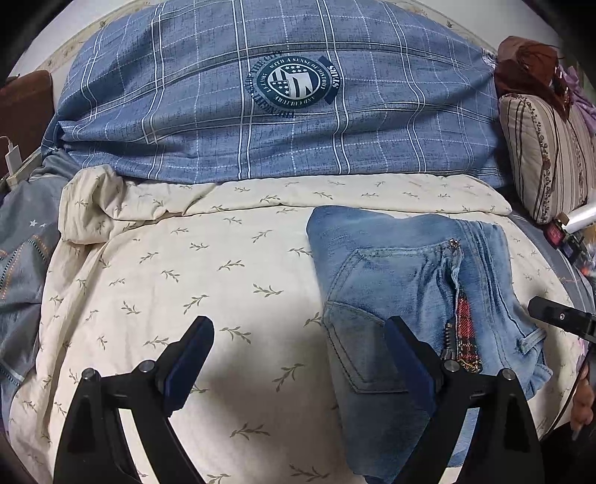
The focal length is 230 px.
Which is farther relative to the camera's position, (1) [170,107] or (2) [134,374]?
(1) [170,107]

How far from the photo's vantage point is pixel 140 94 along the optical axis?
26.0 cm

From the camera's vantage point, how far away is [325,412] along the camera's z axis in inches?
5.01

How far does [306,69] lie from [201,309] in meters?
0.388

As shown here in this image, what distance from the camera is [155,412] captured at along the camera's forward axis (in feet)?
0.154

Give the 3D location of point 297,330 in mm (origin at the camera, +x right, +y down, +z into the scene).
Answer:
(0, 57, 171)

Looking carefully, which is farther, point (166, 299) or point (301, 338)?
point (166, 299)

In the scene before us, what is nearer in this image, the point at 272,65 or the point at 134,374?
the point at 134,374

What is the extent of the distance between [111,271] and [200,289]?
0.134 m

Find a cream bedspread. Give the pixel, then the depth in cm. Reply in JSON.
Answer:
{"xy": [209, 276], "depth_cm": 21.0}

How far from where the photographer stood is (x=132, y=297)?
0.608 ft

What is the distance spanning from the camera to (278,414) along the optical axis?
126mm

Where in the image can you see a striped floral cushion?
(548, 156)

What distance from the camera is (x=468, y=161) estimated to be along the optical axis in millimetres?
361

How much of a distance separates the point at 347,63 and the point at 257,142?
0.226 metres

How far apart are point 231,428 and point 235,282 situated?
12.8cm

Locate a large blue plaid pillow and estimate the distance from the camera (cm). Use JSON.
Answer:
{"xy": [276, 97], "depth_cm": 28.7}

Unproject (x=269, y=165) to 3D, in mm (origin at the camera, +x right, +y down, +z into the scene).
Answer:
(-42, -141, 333)

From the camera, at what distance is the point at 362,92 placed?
1.041ft

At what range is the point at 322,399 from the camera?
5.25 inches

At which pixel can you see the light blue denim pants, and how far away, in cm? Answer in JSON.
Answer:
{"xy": [406, 298], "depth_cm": 13.4}
